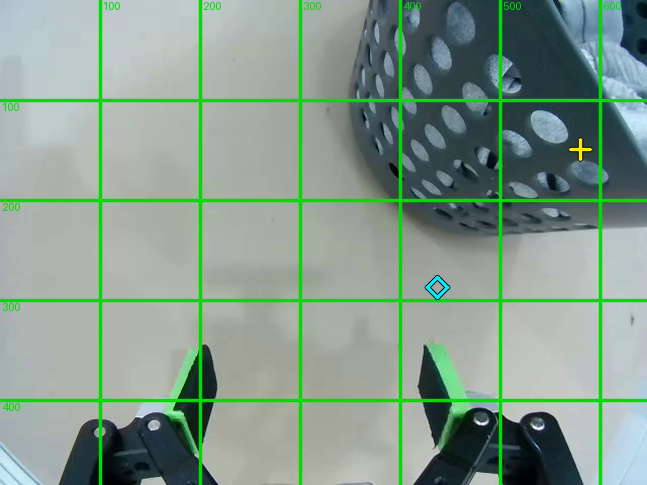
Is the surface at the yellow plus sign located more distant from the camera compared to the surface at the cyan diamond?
no

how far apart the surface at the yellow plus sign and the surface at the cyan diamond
17.7 cm

